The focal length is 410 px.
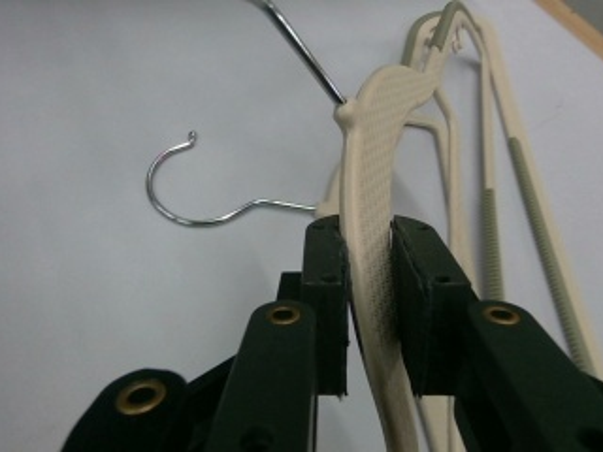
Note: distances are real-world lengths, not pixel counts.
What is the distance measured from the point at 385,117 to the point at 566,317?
0.14m

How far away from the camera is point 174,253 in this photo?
0.556 ft

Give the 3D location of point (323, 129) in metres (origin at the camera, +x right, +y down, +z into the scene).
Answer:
(0.012, -0.053, 0.224)

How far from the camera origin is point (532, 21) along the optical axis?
1.118ft

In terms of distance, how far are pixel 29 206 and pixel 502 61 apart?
1.008 feet

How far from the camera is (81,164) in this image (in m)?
0.19

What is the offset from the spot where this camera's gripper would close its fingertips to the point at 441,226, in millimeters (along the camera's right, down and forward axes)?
(53, -6, 89)

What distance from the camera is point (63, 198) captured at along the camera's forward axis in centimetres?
17.5

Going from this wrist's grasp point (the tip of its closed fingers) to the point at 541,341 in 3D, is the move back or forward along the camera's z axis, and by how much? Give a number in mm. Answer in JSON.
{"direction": "back", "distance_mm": 52}

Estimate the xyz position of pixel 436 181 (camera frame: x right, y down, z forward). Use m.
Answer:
(0.073, -0.024, 0.216)

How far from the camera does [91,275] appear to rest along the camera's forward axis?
159 mm

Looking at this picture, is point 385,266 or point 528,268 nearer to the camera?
point 385,266

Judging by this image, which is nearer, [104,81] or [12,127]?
[12,127]

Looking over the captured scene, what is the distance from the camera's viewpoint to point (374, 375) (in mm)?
82

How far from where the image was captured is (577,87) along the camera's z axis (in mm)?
295

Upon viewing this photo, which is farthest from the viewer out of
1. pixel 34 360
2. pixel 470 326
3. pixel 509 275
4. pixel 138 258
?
pixel 509 275

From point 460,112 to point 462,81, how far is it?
3.3 cm

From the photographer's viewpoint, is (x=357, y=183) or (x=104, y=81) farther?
(x=104, y=81)

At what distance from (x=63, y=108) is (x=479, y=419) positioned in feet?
0.71

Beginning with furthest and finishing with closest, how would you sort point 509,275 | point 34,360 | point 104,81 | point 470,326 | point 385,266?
point 104,81 → point 509,275 → point 34,360 → point 385,266 → point 470,326

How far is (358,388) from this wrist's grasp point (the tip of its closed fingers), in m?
0.07

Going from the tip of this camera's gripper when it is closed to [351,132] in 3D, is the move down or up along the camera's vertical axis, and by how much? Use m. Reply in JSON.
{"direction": "up", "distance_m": 0.029}

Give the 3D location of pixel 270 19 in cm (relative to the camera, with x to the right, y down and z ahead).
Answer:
(-2.0, -13.6, 27.1)

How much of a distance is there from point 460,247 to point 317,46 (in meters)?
0.16

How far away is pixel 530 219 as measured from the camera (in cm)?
21.3

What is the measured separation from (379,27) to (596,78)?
7.09 inches

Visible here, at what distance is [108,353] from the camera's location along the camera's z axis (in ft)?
0.48
